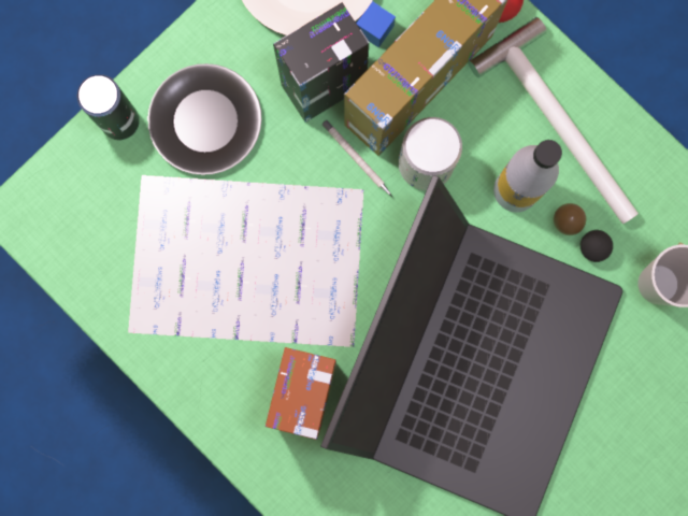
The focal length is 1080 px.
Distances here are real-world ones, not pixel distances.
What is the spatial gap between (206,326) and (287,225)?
171 mm

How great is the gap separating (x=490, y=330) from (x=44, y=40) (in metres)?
1.189

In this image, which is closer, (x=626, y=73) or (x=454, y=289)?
(x=454, y=289)

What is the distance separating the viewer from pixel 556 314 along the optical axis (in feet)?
4.616

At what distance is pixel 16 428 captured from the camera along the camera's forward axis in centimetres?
203.7

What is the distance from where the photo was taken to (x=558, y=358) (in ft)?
4.594

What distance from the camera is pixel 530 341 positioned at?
140.3 cm

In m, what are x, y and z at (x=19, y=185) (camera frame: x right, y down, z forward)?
(-0.433, -0.097, 1.439)

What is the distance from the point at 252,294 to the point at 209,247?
3.32 inches

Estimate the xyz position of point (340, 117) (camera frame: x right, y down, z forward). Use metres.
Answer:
(-0.005, -0.189, 1.451)

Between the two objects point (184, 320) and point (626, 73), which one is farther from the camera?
point (626, 73)

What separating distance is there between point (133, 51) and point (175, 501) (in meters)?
0.877

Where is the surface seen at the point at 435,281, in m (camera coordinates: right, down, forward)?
(0.117, 0.029, 1.367)

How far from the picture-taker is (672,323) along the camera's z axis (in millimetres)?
1418

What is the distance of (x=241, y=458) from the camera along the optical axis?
1.396 m

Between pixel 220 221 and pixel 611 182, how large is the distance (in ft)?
1.698

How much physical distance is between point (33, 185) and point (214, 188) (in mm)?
241

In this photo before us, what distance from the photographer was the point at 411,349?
4.497 ft

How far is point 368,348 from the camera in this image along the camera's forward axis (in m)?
1.209

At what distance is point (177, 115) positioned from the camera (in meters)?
1.447

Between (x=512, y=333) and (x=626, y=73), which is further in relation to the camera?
(x=626, y=73)
